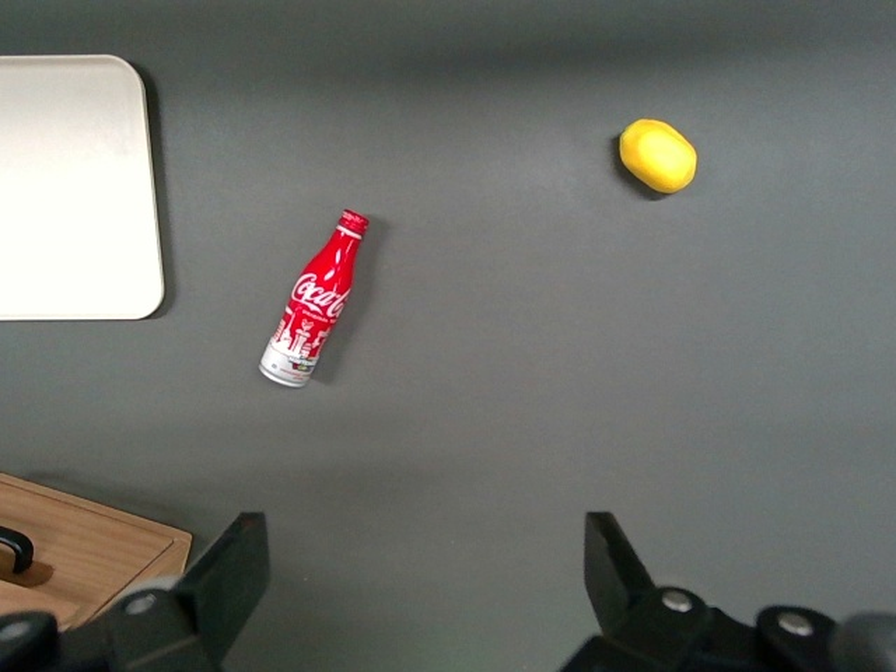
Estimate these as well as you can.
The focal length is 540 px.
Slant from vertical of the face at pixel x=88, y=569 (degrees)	2
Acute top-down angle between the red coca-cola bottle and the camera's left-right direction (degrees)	61
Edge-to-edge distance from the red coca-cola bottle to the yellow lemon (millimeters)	253
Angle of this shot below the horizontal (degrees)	79
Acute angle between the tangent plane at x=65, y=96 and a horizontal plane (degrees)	0
